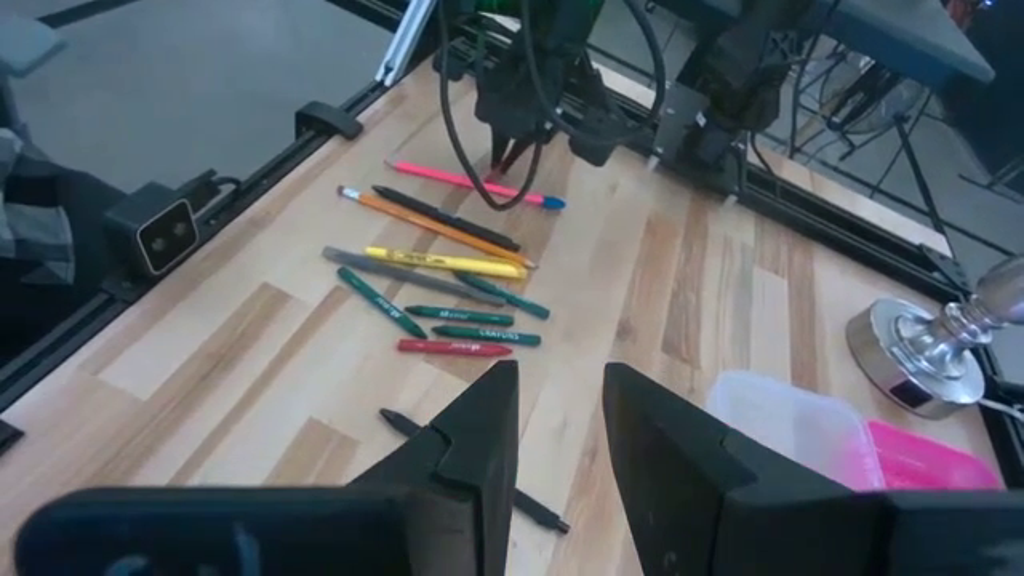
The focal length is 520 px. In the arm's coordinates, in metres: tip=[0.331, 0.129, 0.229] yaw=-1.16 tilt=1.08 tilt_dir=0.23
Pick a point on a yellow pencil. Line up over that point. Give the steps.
Yellow pencil: pixel (453, 263)
Spot straight below the gripper: below the picture
Offset right in the picture ≈ 0.013 m
Offset up in the picture ≈ 0.243 m
Picture right, in the arm's axes = (cos(yaw), sin(yaw)) = (cos(-1.16), sin(-1.16)) = (0.399, -0.917)
Picture up, in the arm's axes = (-sin(yaw), cos(yaw)) = (0.917, 0.399)
Move = offset right × picture right + offset up × picture up = 0.013 × (0.399, -0.917) + 0.243 × (0.917, 0.399) = (0.228, 0.085) m
New position = tip + move = (0.331, 0.129) + (0.228, 0.085) = (0.559, 0.214) m
Length of the move = √(0.228² + 0.085²) = 0.243 m
Lined up before moving (within 0.02 m)? 0.243 ≥ 0.02, so no
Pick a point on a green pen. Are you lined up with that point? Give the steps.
Green pen: pixel (346, 274)
Spot straight below the gripper: below the picture
Offset right in the picture ≈ -0.069 m
Offset up in the picture ≈ 0.212 m
Picture right, in the arm's axes = (cos(yaw), sin(yaw)) = (cos(-1.16), sin(-1.16)) = (0.399, -0.917)
Picture up, in the arm's axes = (-sin(yaw), cos(yaw)) = (0.917, 0.399)
Move = offset right × picture right + offset up × picture up = -0.069 × (0.399, -0.917) + 0.212 × (0.917, 0.399) = (0.167, 0.148) m
New position = tip + move = (0.331, 0.129) + (0.167, 0.148) = (0.498, 0.277) m
Length of the move = √(0.167² + 0.148²) = 0.223 m
Lined up (within 0.02 m)? 0.223 ≥ 0.02, so no
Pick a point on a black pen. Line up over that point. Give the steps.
Black pen: pixel (389, 192)
Spot straight below the gripper: below the picture
Offset right in the picture ≈ -0.051 m
Offset up in the picture ≈ 0.313 m
Picture right, in the arm's axes = (cos(yaw), sin(yaw)) = (cos(-1.16), sin(-1.16)) = (0.399, -0.917)
Picture up, in the arm's axes = (-sin(yaw), cos(yaw)) = (0.917, 0.399)
Move = offset right × picture right + offset up × picture up = -0.051 × (0.399, -0.917) + 0.313 × (0.917, 0.399) = (0.267, 0.172) m
New position = tip + move = (0.331, 0.129) + (0.267, 0.172) = (0.598, 0.301) m
Length of the move = √(0.267² + 0.172²) = 0.318 m
Lined up before moving (within 0.02 m)? 0.318 ≥ 0.02, so no
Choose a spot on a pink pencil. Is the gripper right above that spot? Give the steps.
Pink pencil: pixel (549, 202)
Spot straight below the gripper: below the picture
Offset right in the picture ≈ 0.104 m
Offset up in the picture ≈ 0.353 m
Picture right, in the arm's axes = (cos(yaw), sin(yaw)) = (cos(-1.16), sin(-1.16)) = (0.399, -0.917)
Picture up, in the arm's axes = (-sin(yaw), cos(yaw)) = (0.917, 0.399)
Move = offset right × picture right + offset up × picture up = 0.104 × (0.399, -0.917) + 0.353 × (0.917, 0.399) = (0.365, 0.045) m
New position = tip + move = (0.331, 0.129) + (0.365, 0.045) = (0.696, 0.174) m
Length of the move = √(0.365² + 0.045²) = 0.368 m
Lined up (within 0.02 m)? 0.368 ≥ 0.02, so no
